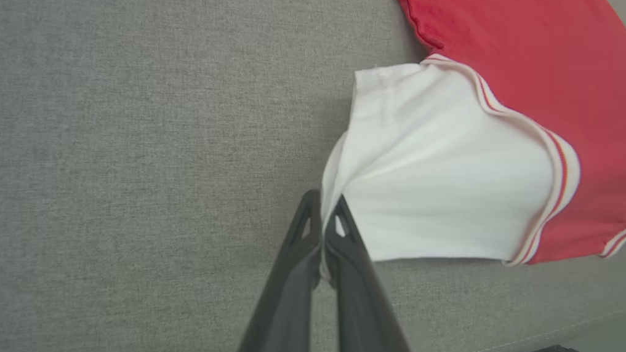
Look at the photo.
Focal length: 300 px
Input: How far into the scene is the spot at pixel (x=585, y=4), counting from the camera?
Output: 12.9 inches
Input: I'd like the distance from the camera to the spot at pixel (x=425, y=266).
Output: 8.0 inches
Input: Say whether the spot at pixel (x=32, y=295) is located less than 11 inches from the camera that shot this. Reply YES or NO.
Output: YES
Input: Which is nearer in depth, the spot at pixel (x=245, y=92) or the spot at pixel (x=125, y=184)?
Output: The spot at pixel (x=125, y=184)
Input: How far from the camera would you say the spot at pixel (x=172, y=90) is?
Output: 7.2 inches
